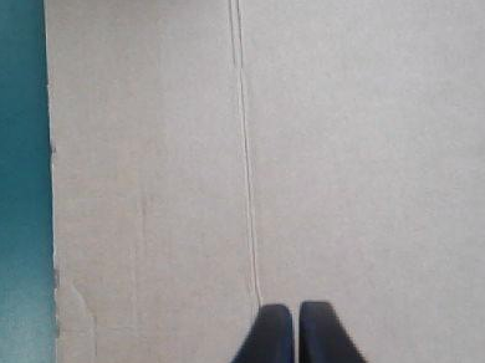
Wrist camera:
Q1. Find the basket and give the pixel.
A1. not in view

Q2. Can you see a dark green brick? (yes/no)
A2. no

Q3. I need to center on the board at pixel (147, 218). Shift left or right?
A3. left

